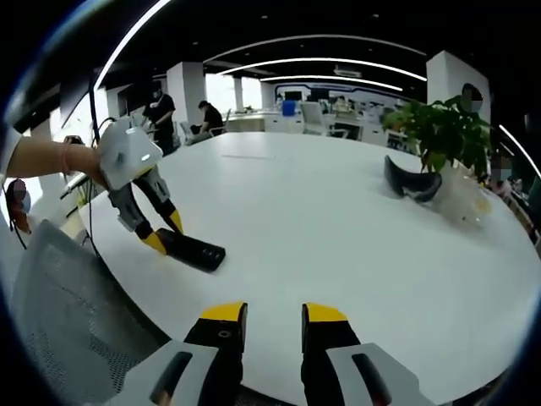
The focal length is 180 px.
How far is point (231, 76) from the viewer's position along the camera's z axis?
421.5cm

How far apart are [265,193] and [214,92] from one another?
16.788 ft

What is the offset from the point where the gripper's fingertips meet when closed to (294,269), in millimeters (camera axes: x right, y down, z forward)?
(19, 14, 96)

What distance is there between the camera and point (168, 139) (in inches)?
82.50

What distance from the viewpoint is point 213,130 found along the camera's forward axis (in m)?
2.496

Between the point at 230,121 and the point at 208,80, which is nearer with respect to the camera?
the point at 230,121

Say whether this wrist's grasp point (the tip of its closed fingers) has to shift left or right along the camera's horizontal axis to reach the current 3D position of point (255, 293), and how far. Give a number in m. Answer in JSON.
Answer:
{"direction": "left", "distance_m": 0.030}

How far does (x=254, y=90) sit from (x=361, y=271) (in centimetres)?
650.8

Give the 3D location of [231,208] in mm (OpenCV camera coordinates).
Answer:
(-80, -15, 352)

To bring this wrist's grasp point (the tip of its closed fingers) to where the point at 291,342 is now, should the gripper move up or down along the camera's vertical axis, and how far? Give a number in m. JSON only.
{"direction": "down", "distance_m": 0.070}

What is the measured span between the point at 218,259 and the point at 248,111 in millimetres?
5537

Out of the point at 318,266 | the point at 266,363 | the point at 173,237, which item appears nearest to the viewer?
the point at 266,363

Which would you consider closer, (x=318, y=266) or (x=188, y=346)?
(x=188, y=346)

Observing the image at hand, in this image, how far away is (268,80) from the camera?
496.1 centimetres

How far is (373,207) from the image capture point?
13.05 inches

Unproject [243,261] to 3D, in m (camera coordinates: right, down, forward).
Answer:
(-0.038, 0.063, 0.237)

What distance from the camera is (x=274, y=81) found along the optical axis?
5.021 m

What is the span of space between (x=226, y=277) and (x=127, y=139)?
0.672ft

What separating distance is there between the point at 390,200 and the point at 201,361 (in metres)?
0.447

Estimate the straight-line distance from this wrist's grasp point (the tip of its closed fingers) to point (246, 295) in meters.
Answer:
0.086

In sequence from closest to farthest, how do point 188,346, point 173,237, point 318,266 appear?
point 188,346
point 318,266
point 173,237

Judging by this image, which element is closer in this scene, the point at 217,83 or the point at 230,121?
the point at 230,121

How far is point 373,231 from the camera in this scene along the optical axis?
0.895 feet

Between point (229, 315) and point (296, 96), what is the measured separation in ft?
19.032

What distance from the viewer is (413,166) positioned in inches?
23.11

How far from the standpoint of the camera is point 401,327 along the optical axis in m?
0.132

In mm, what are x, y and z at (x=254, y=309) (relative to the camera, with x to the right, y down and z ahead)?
(-18, 103, 179)
